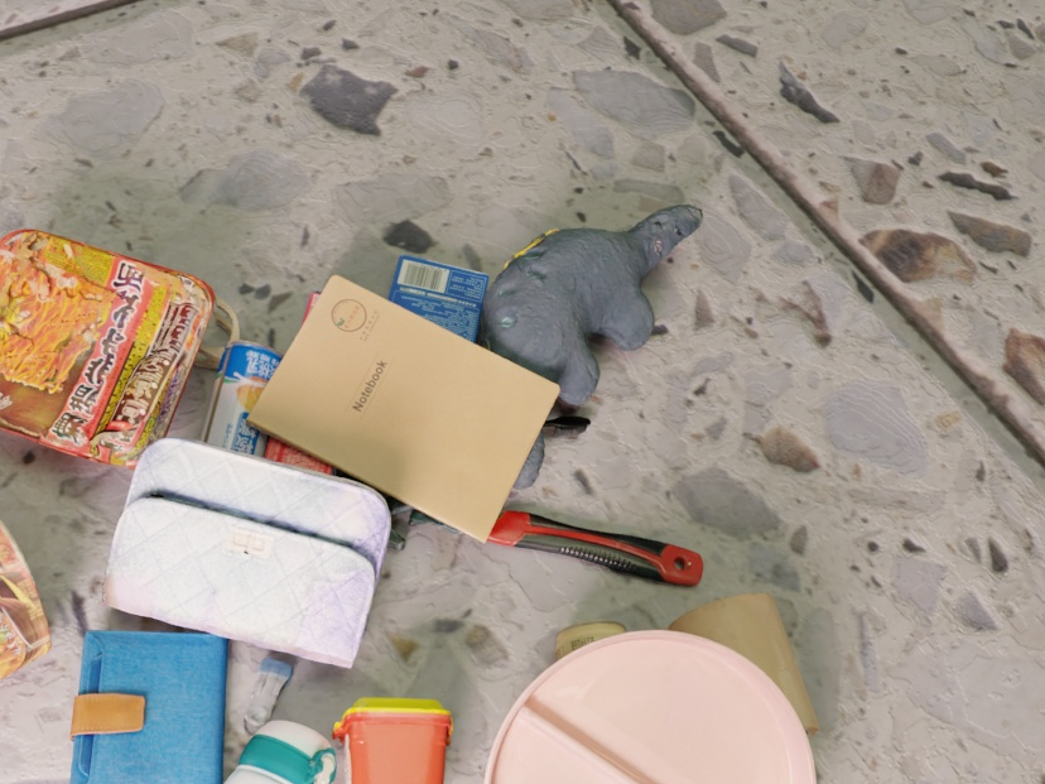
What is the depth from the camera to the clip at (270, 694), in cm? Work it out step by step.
Edges: (276, 653), (250, 735)
Real size across the line of sight ≈ 6.2 cm
Size in the image = √((276 − 250)² + (735 − 653)²) = 86 px
Focal length ≈ 1160 px
Distance = focal length × real size ÷ size in the image = 1160 × 6.2 ÷ 86 = 83.6 cm
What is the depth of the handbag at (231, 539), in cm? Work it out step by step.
Edges: (116, 523), (376, 587)
Real size across the line of sight ≈ 19.4 cm
Size in the image = √((376 − 116)² + (587 − 523)²) = 268 px
Distance = focal length × real size ÷ size in the image = 1160 × 19.4 ÷ 268 = 84.0 cm
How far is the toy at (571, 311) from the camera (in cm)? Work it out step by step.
Edges: (702, 212), (558, 403)
Real size across the line of sight ≈ 21.0 cm
Size in the image = √((702 − 558)² + (403 − 212)²) = 239 px
Distance = focal length × real size ÷ size in the image = 1160 × 21.0 ÷ 239 = 101.9 cm
